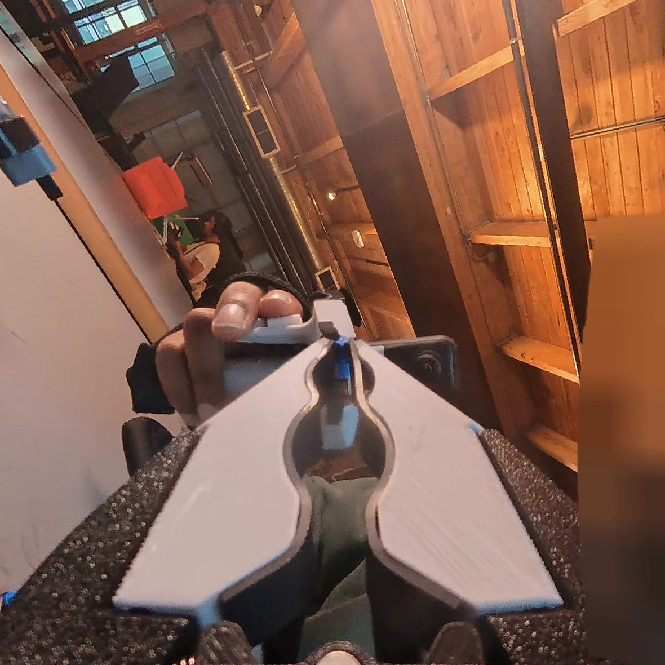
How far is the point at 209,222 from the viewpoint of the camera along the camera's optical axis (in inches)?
172.09

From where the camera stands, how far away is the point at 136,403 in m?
0.275

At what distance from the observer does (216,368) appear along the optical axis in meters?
0.250

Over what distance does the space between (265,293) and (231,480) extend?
16.3cm

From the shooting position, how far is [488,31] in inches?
141.21

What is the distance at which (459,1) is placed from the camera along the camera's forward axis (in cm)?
373.9

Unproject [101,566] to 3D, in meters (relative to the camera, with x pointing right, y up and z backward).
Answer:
(-0.035, -0.036, -0.066)

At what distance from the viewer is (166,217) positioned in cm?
351.0

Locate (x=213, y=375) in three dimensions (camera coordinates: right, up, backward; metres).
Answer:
(-0.065, -0.027, -0.251)

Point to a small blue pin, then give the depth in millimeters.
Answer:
(340, 368), 128 millimeters

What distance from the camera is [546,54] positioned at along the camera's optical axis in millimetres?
2734

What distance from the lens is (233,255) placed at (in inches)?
202.69
